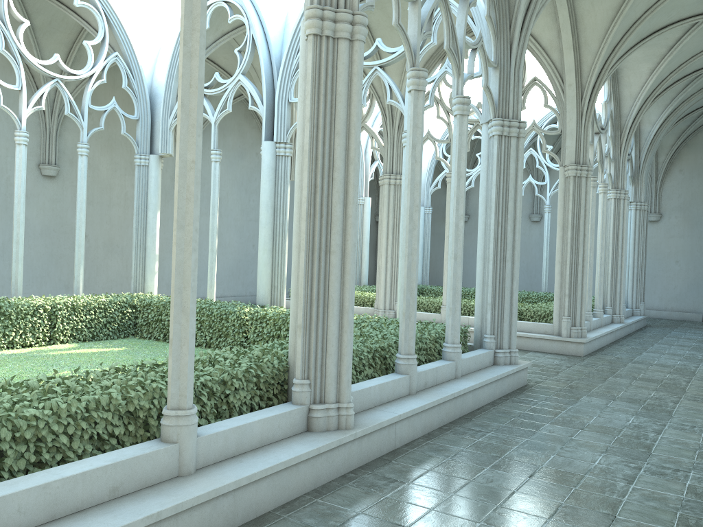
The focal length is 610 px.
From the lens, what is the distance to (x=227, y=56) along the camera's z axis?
17.0 meters

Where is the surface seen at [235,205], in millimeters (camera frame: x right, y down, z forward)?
(-4264, -2126, 22309)

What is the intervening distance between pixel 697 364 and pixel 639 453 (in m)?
7.37

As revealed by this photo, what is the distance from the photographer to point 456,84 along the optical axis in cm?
804

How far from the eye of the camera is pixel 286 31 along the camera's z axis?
12.6 meters

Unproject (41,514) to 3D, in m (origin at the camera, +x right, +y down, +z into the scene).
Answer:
(-1.70, 1.37, 3.33)

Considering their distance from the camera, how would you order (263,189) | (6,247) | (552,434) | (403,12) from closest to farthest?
(552,434), (263,189), (403,12), (6,247)

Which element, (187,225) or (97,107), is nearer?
(187,225)

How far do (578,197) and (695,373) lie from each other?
4176mm

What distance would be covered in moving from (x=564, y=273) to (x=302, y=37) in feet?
30.7

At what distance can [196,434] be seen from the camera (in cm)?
421

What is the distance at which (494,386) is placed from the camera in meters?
8.37

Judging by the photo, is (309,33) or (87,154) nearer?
(309,33)

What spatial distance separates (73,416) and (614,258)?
1583cm

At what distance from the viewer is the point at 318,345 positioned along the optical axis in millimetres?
5366

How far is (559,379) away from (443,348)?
10.1ft

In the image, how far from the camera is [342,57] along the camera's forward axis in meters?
5.37

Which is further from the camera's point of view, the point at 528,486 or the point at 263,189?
the point at 263,189

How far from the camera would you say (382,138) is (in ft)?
80.3

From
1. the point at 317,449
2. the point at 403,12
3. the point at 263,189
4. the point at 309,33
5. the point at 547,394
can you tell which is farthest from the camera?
the point at 403,12

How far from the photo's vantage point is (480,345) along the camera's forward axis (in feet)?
31.1

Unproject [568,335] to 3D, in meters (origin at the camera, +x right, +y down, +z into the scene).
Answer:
(4.65, 1.53, 13.02)

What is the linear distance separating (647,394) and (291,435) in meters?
6.44
